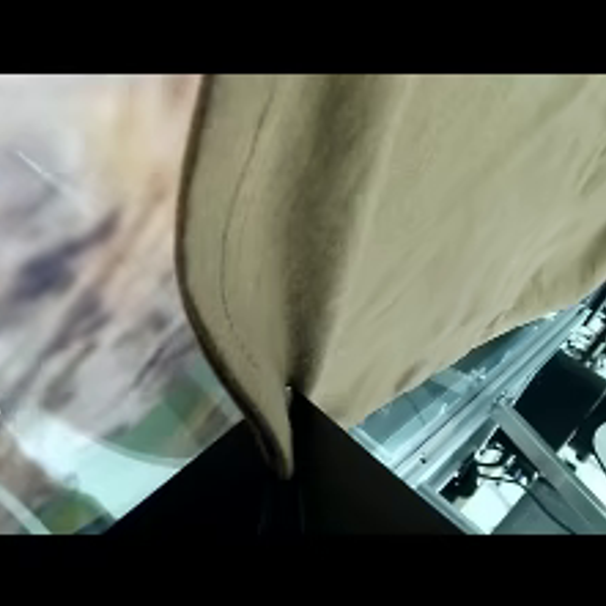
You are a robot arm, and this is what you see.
Input: Find the distance between the spot at (516, 429) and the camera. Use cm. A rough figure will do.
Output: 63 centimeters
Input: How far does the camera sit from the spot at (536, 423)? Use cm. A rough figure will do.
Output: 77 centimeters
Input: distance from camera to the spot at (497, 366)? Use cm. A rough figure will do.
Output: 66 centimeters
Input: distance camera the spot at (475, 500)
Use cm. A rough figure will do.
Output: 80 centimeters
Input: I need the actual distance from the spot at (475, 500) to the spot at (536, 396), not the on-screen one. Use cm. A rough figure will do.
Output: 15 centimeters
Input: How far is the spot at (536, 423) away from the spot at (497, 366)? Use cm. A rough figure will do.
Output: 16 centimeters
